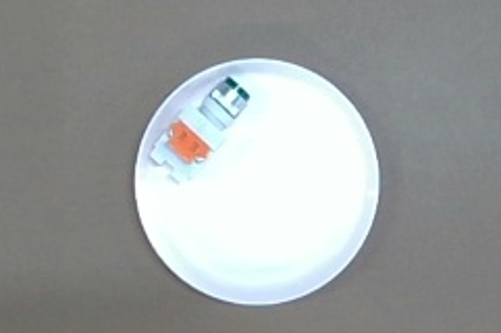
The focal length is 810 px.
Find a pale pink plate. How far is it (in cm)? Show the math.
Pixel: (289, 227)
Opposite edges: (256, 59), (256, 306)
Span in pixels = 306 - 59 = 247 px
Actual span ≈ 18.7 cm
Depth = focal length · actual span / span in pixels = 810 · 18.7 / 247 = 61.3 cm
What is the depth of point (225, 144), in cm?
62.0
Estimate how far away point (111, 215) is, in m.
0.627
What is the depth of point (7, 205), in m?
0.625
